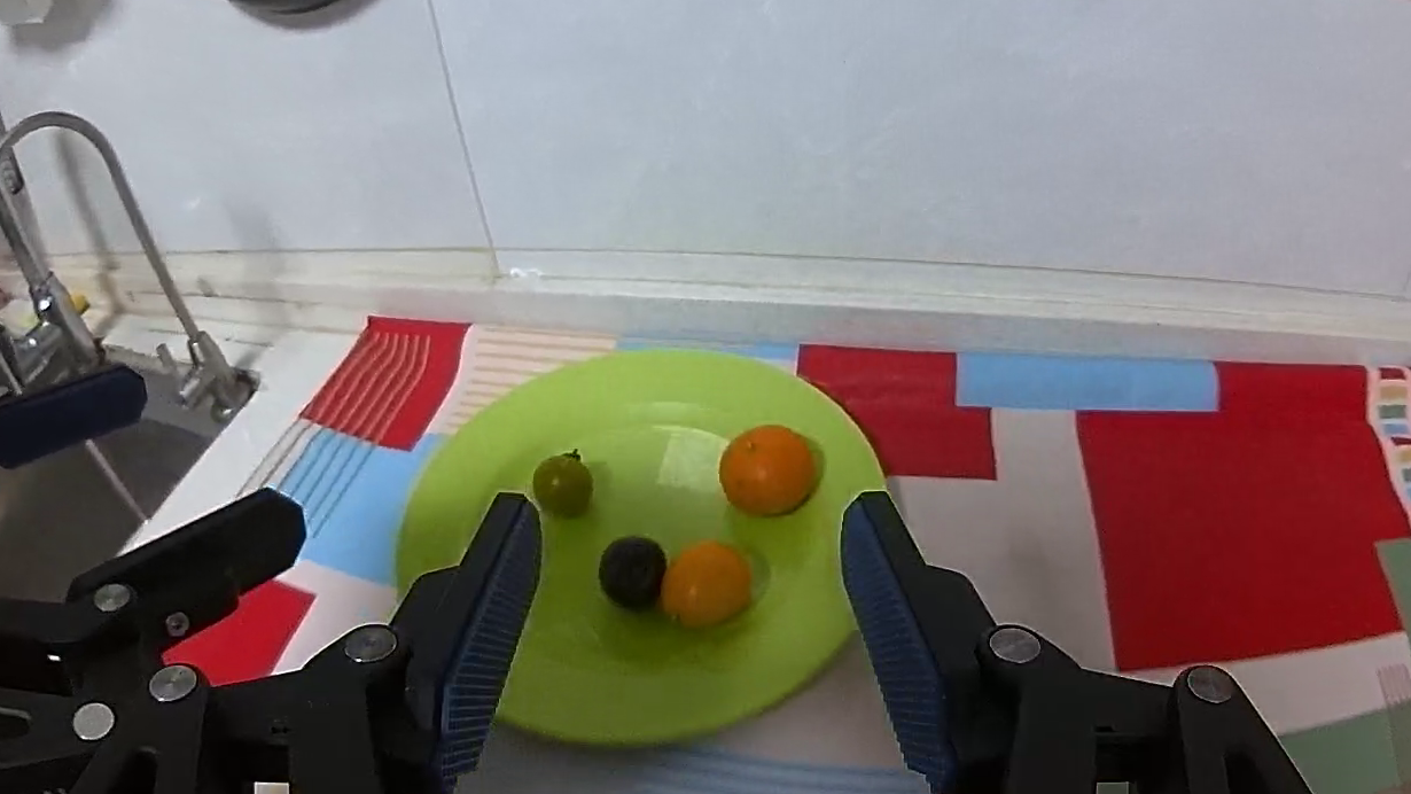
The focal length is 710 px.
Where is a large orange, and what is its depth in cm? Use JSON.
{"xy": [766, 468], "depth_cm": 29.0}
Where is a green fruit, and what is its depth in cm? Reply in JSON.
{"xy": [632, 567], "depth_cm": 26.0}
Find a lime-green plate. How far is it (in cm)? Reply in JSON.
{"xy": [600, 675], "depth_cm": 24.3}
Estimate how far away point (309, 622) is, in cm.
27.5
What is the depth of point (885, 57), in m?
0.297
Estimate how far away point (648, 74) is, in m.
0.329
